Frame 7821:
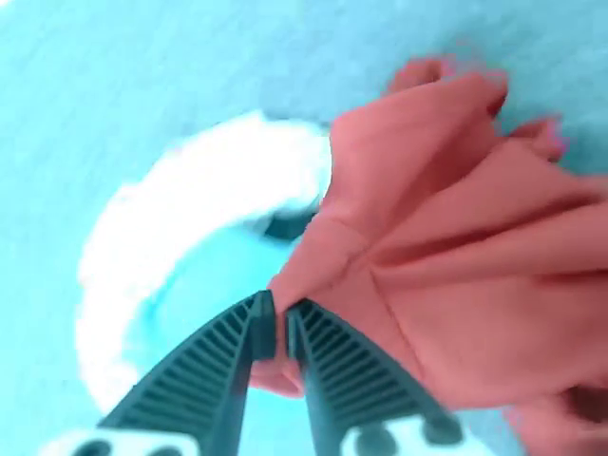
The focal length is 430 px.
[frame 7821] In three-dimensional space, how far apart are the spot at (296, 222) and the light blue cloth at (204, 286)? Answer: 8.2 centimetres
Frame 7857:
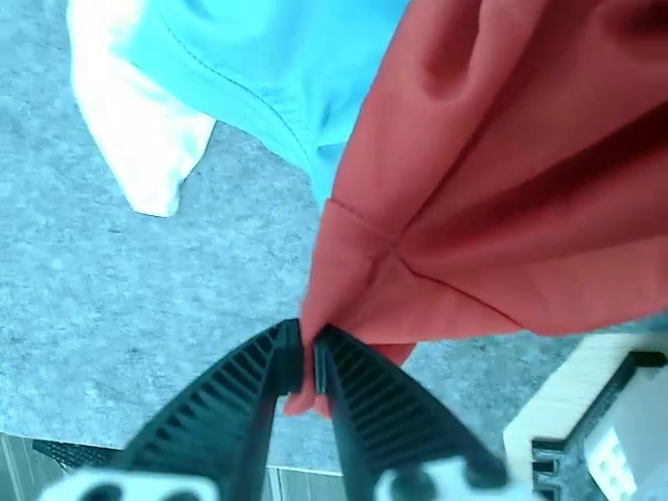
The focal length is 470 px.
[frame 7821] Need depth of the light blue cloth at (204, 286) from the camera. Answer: 24.7 centimetres
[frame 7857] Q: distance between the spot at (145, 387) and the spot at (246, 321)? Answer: 9.7 centimetres
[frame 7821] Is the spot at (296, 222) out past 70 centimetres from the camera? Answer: No
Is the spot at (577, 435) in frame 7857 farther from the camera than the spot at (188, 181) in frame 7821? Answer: No
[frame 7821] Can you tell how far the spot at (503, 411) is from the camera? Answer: 25.8 centimetres
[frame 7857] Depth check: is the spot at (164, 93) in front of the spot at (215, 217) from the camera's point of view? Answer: Yes
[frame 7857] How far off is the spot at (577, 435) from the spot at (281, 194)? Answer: 19.7 centimetres
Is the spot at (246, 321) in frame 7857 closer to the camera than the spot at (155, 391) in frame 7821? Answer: No
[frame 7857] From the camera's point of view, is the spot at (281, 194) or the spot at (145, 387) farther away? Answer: The spot at (145, 387)
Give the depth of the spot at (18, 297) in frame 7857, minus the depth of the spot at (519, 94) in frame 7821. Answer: 7.4 centimetres
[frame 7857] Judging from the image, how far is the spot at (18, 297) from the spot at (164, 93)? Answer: 21.3 centimetres
